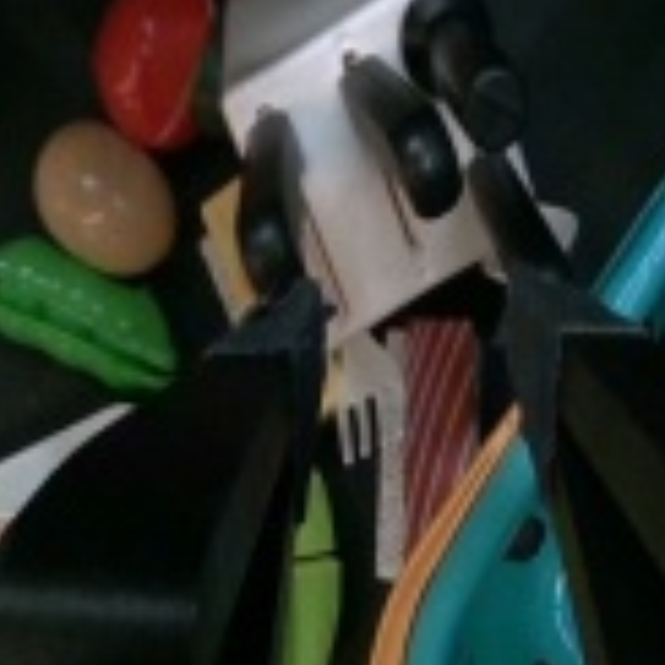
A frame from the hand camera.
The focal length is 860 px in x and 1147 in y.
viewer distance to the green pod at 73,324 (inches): 12.1
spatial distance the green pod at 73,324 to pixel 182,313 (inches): 1.6
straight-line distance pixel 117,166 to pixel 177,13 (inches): 1.8
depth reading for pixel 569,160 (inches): 12.3
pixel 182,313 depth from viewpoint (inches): 12.8
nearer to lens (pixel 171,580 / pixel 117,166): pixel 171,580
